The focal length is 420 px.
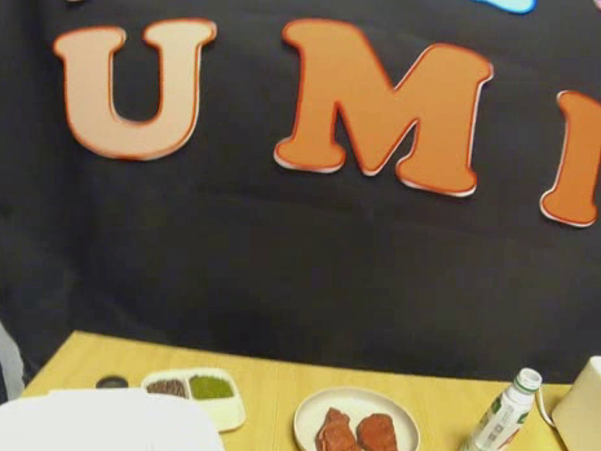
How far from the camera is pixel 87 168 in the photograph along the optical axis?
30.09 inches

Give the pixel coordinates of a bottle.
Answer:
(498,421)

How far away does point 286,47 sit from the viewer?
665 mm

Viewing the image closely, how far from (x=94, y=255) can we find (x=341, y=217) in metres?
0.532

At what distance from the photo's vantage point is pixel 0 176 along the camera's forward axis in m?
0.783

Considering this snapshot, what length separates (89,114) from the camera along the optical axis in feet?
2.406

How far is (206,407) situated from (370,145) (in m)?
0.566

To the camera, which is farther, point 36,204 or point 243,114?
point 36,204

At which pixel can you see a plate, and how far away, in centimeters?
(356, 434), 58.1 centimeters

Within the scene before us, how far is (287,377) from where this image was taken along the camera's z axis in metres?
0.732

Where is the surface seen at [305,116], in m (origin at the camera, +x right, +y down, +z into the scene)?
(0.017, -0.212, 0.696)

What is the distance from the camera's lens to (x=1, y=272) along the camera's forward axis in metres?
0.853

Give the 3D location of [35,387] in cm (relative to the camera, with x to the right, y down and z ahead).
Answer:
(-46.4, 31.9, 57.0)

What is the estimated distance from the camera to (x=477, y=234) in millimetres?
721

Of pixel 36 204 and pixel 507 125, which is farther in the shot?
pixel 36 204

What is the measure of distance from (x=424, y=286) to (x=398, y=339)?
0.135 m

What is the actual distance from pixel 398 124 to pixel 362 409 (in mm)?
548

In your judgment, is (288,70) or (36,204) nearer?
(288,70)

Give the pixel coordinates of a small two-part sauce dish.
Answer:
[194, 392]

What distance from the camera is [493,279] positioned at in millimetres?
738
